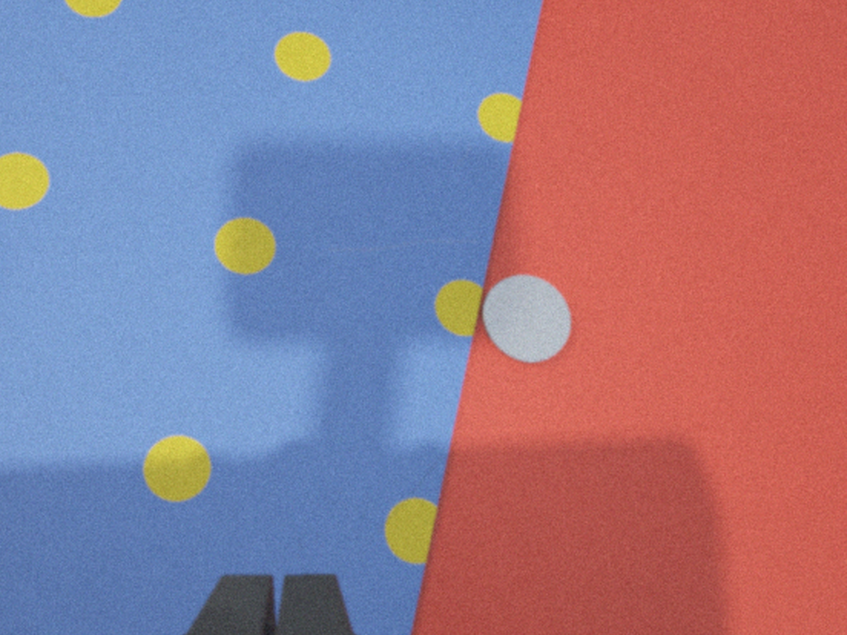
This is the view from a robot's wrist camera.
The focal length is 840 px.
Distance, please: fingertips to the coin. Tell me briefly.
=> My estimate: 112 millimeters.
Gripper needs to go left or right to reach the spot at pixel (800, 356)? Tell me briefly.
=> Right, as far as I can tell.
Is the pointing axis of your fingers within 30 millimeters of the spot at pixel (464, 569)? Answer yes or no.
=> No.
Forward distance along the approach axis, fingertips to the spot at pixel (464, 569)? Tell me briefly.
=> 71 millimeters from the fingertips.
